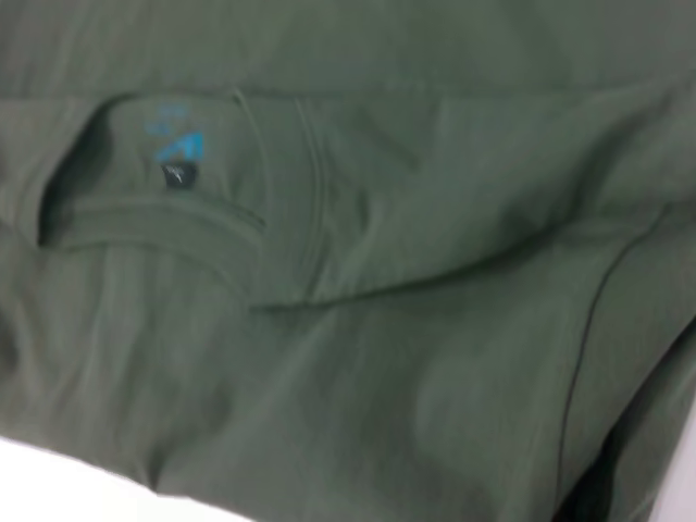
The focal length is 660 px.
Input: Of pixel (629, 53) and pixel (343, 36), which has the smaller depth? Tell me briefly.
Output: That's pixel (629, 53).
Input: Of pixel (76, 477) and pixel (575, 161), which has the smaller depth? Tell me briefly.
Output: That's pixel (575, 161).
Input: Of pixel (538, 76) and pixel (300, 63), which has the smaller depth? Tell me briefly.
Output: That's pixel (538, 76).
Input: What distance is there between pixel (343, 36) and pixel (520, 86)? Tell me briefly.
Output: 3.5 inches or so.
Input: Give me the depth of pixel (520, 86). Tell me briefly.
Output: Estimated at 10.0 inches.
